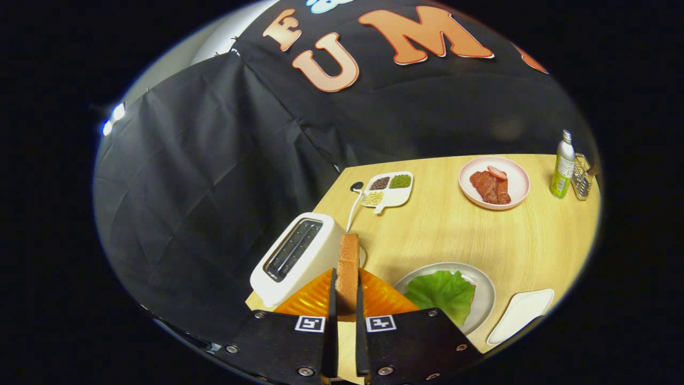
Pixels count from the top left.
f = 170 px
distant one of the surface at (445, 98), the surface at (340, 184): surface at (340, 184)
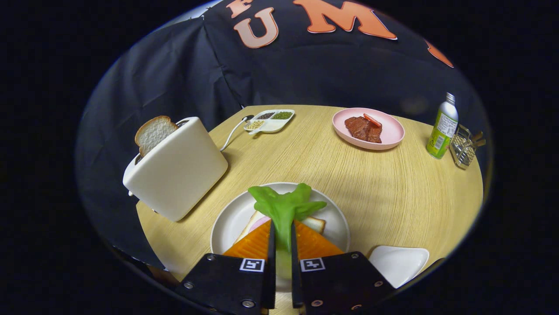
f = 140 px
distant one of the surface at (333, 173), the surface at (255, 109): surface at (255, 109)
